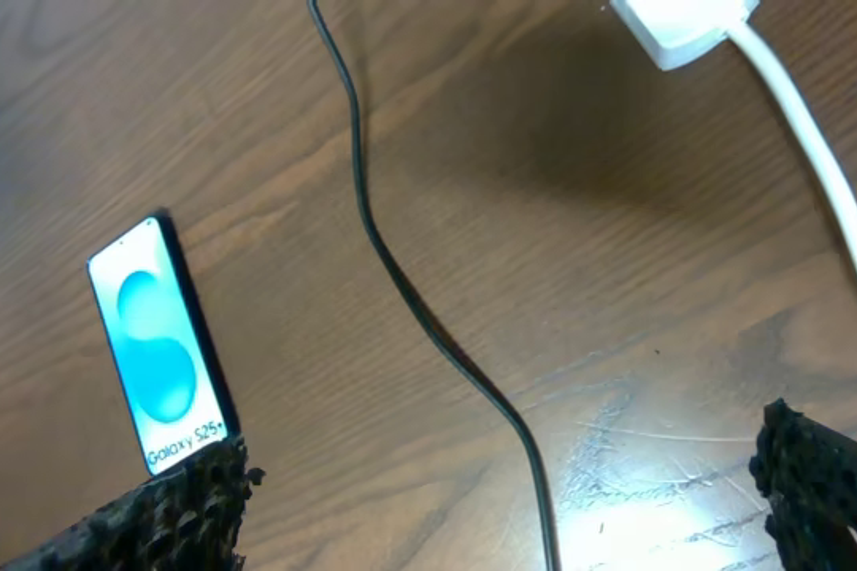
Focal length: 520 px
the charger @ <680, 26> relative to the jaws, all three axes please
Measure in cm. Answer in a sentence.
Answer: Along the gripper's own axes, the charger @ <680, 26> is offset from the fingertips by 8.4 cm right, 8.1 cm up and 17.2 cm forward.
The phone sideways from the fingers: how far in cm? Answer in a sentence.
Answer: With respect to the gripper tips, the lateral displacement of the phone is 21.6 cm left.
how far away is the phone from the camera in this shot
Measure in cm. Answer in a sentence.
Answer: The range from the camera to the phone is 32.9 cm.
